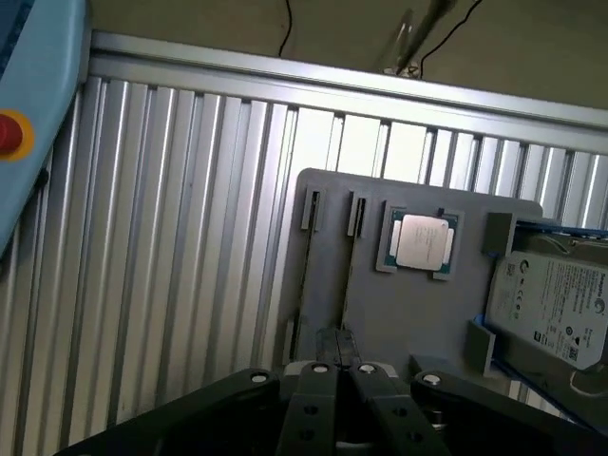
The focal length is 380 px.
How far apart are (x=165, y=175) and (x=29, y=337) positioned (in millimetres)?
189

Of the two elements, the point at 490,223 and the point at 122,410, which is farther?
the point at 122,410

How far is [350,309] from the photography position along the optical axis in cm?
31.5

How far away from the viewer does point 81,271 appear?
32.3 cm

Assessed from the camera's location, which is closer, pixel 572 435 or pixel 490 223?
pixel 572 435

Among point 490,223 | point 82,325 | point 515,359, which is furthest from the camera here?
point 82,325

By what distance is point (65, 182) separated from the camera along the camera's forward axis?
0.317 metres

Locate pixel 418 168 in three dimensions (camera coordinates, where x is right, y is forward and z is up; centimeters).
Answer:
(9.8, 31.6, 5.4)

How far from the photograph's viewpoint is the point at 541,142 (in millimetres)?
315

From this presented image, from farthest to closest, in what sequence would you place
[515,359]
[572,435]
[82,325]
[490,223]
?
[82,325], [490,223], [515,359], [572,435]

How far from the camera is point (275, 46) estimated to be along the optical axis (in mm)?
1134

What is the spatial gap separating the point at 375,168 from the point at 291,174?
0.237ft

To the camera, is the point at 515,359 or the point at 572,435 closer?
the point at 572,435

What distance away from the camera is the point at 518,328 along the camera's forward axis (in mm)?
264

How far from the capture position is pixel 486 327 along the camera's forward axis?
0.304m

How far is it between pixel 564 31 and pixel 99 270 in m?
1.409

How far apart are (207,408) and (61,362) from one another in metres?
0.312

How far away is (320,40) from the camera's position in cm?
112.5

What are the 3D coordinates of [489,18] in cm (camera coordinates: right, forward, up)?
(56.5, 111.9, 64.8)

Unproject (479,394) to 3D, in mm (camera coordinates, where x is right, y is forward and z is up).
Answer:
(44, 93, -41)

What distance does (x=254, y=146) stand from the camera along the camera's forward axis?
31.5cm

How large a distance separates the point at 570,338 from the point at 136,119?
1.150ft

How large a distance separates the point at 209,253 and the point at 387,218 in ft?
0.497
